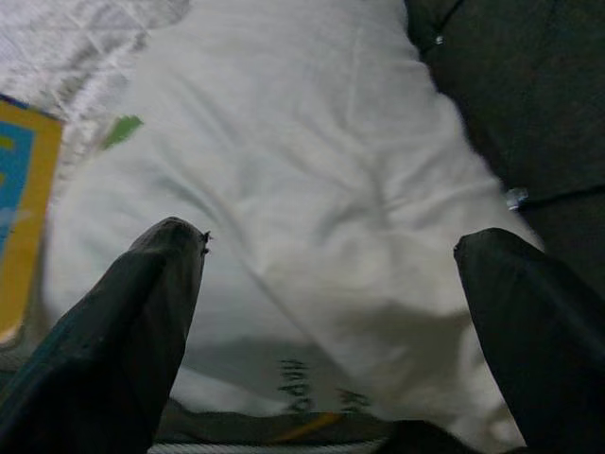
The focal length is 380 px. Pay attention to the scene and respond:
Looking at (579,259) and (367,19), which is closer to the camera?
(579,259)

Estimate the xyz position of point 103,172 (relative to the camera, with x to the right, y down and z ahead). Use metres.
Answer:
(-0.132, -0.035, 0.252)

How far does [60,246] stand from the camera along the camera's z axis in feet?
0.79

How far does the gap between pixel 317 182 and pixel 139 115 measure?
0.483ft

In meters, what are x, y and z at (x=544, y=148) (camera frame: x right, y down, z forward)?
(0.162, -0.051, 0.256)

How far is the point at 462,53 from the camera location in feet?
1.23

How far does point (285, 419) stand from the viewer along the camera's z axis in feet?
0.99

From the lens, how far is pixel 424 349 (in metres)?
0.19

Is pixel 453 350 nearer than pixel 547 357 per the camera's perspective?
No

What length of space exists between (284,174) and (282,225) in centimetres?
3.4

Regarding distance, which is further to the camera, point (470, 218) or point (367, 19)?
point (367, 19)

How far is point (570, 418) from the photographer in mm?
64

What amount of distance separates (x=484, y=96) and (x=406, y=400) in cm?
25.6

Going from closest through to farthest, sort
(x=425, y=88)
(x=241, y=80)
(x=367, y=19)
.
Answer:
(x=241, y=80), (x=425, y=88), (x=367, y=19)

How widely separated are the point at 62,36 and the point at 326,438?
0.61 meters

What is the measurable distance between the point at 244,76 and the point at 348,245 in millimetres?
155

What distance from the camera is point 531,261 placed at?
0.07 metres

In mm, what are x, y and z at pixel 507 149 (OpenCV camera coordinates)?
(155, -57, 290)

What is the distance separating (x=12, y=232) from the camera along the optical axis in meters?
0.24

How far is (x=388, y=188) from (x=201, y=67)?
0.567 ft

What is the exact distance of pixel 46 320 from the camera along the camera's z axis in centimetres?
23.8

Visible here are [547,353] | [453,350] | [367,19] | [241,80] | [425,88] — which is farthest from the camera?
[367,19]

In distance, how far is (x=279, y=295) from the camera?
0.646 ft
